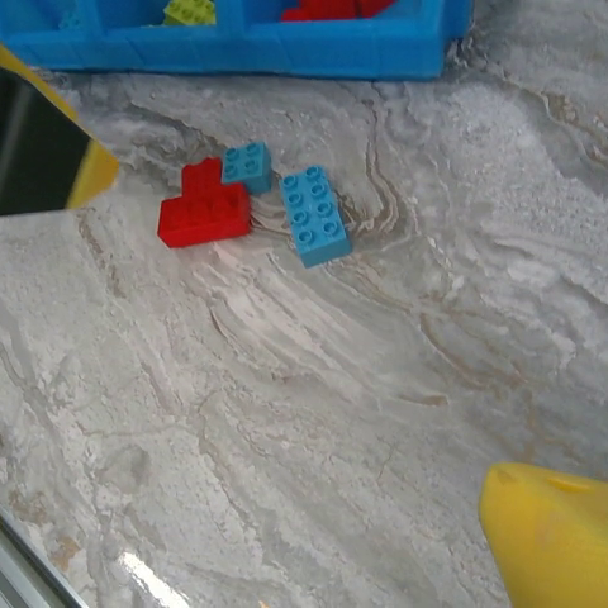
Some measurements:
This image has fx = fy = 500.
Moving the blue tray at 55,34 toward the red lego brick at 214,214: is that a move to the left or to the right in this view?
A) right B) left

A)

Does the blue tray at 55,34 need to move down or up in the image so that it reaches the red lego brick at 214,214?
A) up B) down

B)

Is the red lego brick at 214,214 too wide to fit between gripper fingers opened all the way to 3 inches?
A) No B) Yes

A)

